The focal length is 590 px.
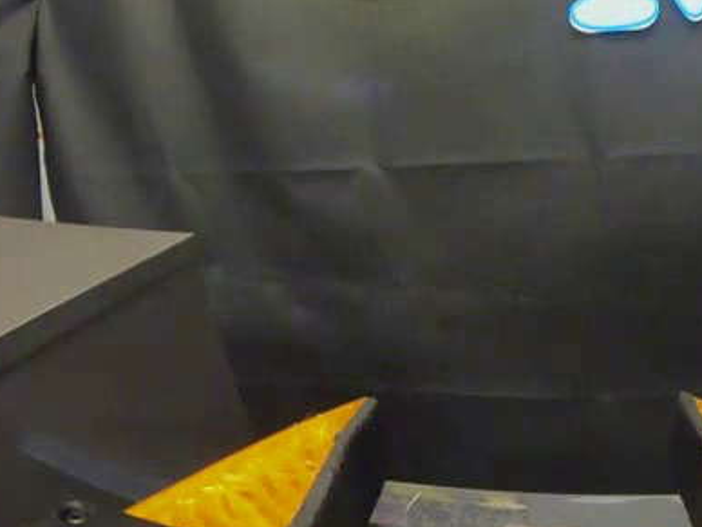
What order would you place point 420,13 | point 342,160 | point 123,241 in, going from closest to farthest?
point 123,241 → point 420,13 → point 342,160

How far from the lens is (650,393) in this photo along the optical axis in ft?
2.448

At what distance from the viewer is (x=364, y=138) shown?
31.73 inches

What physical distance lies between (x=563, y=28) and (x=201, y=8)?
54.3 centimetres

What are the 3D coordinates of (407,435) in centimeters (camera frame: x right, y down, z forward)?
(7.5, 31.8, 92.4)

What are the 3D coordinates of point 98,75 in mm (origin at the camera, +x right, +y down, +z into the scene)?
(-435, -318, 865)

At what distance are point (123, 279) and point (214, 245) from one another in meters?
0.636

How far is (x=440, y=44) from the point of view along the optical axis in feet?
2.394

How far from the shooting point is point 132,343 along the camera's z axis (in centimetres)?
30.7

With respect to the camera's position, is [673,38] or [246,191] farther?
[246,191]

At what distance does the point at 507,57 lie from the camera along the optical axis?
69.7 cm

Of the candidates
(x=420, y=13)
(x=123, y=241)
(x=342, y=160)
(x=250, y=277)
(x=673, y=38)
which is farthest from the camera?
(x=250, y=277)

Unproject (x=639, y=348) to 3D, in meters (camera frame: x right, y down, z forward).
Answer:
(0.381, 0.144, 0.732)

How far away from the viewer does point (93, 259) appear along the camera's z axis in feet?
1.063

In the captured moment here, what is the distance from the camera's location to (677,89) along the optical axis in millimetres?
603

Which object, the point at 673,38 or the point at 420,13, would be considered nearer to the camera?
the point at 673,38

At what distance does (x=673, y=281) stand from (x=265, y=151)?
61.0cm

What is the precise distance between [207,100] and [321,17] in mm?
225

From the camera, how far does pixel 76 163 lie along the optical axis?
91.0 cm

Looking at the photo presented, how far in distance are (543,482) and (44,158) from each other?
3.327ft

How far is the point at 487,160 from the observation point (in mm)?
747

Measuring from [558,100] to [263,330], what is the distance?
1.959ft

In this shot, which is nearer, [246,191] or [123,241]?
[123,241]
